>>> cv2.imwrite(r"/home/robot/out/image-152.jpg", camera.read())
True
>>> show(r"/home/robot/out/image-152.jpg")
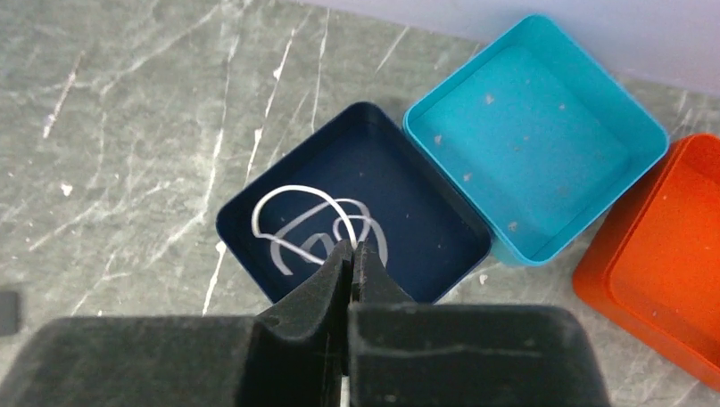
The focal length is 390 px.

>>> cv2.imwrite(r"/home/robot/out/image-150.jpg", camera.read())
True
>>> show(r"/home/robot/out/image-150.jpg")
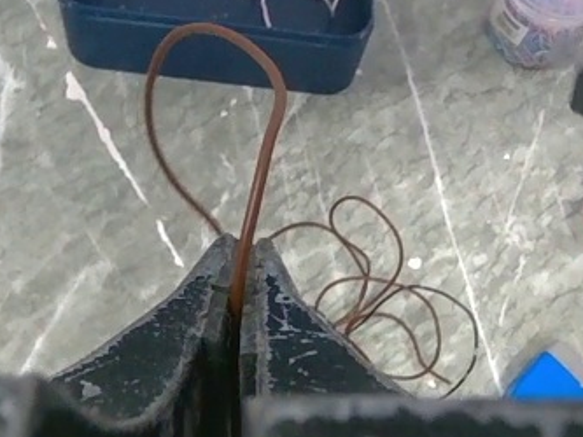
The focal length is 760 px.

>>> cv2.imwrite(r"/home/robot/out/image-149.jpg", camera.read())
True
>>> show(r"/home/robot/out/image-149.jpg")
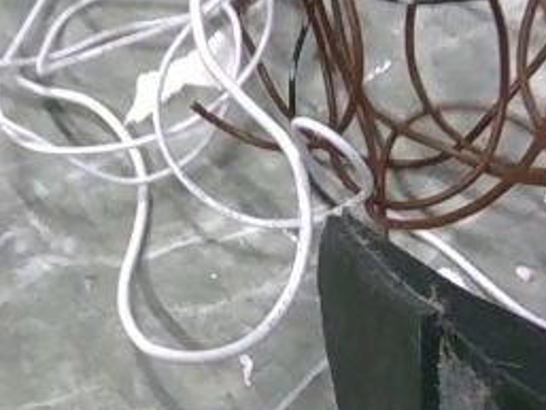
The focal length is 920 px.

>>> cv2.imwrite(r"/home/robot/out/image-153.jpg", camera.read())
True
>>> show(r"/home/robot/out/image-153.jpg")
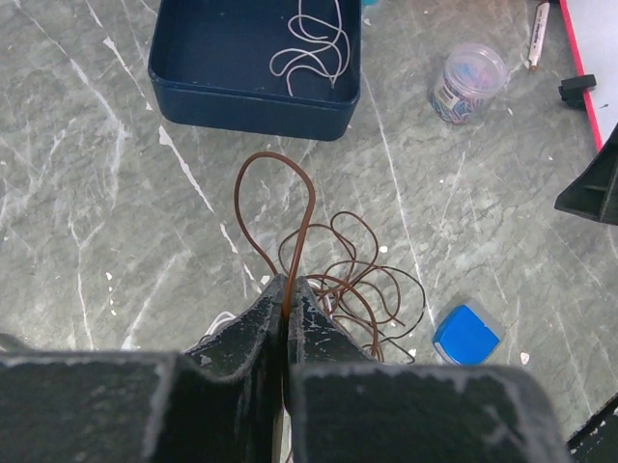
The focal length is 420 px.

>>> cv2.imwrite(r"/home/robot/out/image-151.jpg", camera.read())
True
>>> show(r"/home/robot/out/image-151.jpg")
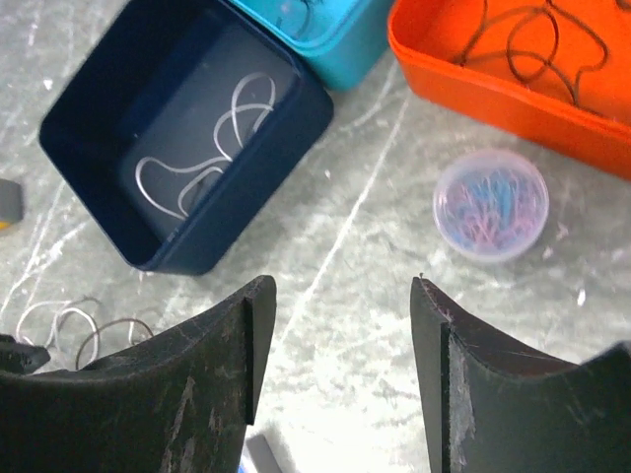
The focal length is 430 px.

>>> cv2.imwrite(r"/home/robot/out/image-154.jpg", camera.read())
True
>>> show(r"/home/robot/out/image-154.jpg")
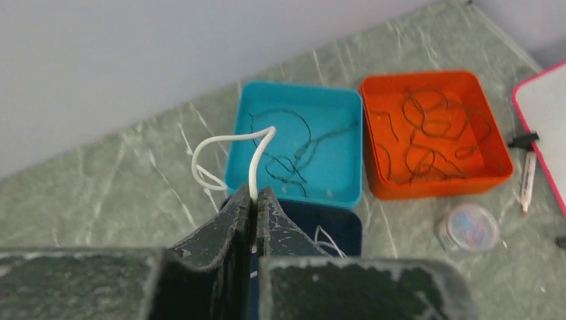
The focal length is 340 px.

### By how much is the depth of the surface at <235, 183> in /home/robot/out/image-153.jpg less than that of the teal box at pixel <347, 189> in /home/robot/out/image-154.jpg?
0.115 metres

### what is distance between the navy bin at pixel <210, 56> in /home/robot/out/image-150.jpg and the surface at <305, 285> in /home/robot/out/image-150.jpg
0.145 metres

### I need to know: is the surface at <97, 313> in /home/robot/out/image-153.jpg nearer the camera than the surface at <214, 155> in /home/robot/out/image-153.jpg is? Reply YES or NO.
YES

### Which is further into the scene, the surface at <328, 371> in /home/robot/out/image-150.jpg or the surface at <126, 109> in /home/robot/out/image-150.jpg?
the surface at <126, 109> in /home/robot/out/image-150.jpg

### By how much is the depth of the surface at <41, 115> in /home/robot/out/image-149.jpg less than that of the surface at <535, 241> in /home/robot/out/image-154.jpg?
0.234 metres

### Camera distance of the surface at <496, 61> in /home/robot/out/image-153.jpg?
0.409 metres

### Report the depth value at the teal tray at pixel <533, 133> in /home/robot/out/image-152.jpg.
0.401 metres

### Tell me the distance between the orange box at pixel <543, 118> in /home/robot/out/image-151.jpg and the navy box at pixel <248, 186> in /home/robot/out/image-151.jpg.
0.195 metres

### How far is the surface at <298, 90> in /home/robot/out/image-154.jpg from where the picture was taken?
0.523 metres

